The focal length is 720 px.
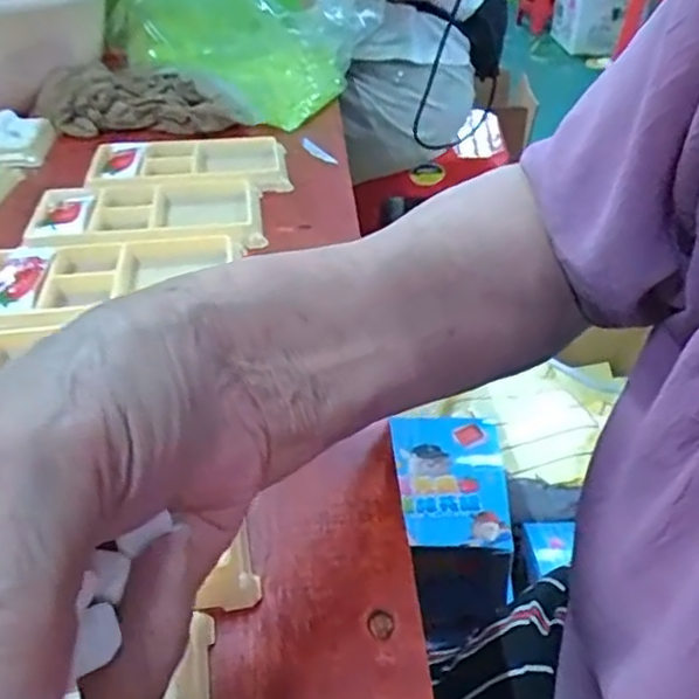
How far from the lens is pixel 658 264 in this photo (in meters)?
0.235

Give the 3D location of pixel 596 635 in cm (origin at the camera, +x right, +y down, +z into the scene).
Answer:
(7.9, 9.1, 23.1)

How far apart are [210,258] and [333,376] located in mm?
217

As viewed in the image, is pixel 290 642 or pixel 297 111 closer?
pixel 290 642

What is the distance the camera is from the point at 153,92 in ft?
1.902

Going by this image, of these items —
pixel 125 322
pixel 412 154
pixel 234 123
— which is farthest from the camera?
pixel 412 154

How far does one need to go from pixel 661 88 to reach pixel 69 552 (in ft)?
0.656

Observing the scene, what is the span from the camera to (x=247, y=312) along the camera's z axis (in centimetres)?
18.4

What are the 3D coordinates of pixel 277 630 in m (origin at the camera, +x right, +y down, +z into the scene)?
(-0.021, 0.084, 0.215)

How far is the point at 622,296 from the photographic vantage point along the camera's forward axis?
24.5 cm

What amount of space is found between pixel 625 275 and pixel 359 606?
0.451ft

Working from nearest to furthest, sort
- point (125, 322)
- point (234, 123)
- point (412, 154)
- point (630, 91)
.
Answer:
1. point (125, 322)
2. point (630, 91)
3. point (234, 123)
4. point (412, 154)

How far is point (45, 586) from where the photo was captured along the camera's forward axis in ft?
0.391

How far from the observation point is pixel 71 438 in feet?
0.414

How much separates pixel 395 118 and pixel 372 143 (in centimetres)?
4.7

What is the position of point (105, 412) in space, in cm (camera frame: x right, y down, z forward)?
(-4.5, 1.2, 13.3)

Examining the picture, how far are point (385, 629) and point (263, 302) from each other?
0.345ft

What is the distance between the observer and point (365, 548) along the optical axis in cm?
24.0

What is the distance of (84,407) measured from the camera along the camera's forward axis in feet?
0.431

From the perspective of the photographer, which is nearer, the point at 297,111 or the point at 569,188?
the point at 569,188

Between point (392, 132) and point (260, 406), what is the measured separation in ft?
2.952

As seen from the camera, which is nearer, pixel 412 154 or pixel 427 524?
pixel 427 524

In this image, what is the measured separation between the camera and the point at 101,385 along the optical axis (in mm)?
137
